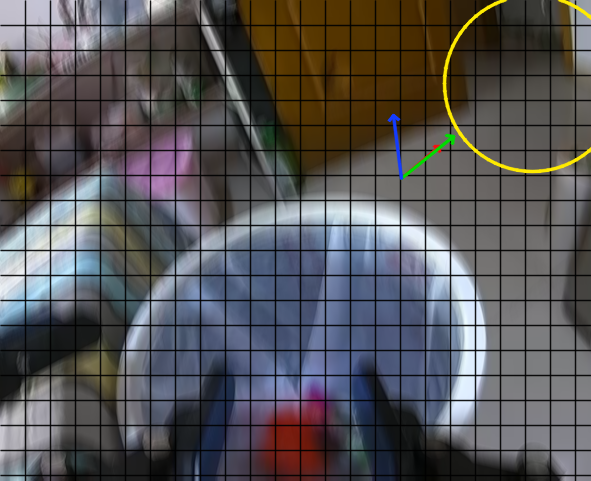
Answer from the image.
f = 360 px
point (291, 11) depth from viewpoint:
0.937 metres
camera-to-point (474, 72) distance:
1.786 metres
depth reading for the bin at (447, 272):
0.201 metres
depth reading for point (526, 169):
0.987 metres
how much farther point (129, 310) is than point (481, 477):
0.233 metres
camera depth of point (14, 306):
0.272 metres
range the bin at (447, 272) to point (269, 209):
1.020 metres
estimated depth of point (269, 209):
1.197 metres
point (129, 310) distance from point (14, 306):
0.135 metres
